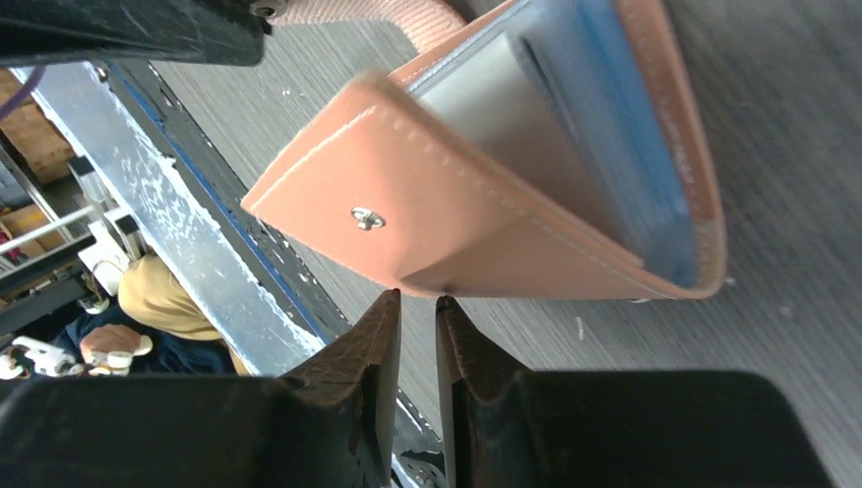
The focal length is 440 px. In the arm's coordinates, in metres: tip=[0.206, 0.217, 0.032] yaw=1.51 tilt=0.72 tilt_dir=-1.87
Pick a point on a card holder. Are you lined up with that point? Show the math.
Card holder: at (435, 210)
Going straight down, the gripper lands at: (464, 261)
Offset right in the picture ≈ 0.023 m, ignoring height (the point only appears left of the landing spot because of the viewpoint)
Offset up in the picture ≈ 0.061 m
Picture right, in the arm's axes = (cos(yaw), sin(yaw)) = (cos(1.51), sin(1.51)) = (0.061, 0.998)
Picture up, in the arm's axes = (-sin(yaw), cos(yaw)) = (-0.998, 0.061)
Move = offset right × picture right + offset up × picture up = 0.023 × (0.061, 0.998) + 0.061 × (-0.998, 0.061) = (-0.059, 0.027) m
Target = tip + move = (0.206, 0.217) + (-0.059, 0.027) = (0.147, 0.244) m
Length of the move = √((-0.059)² + 0.027²) = 0.065 m
Lined up (within 0.02 m)? 0.065 ≥ 0.02, so no
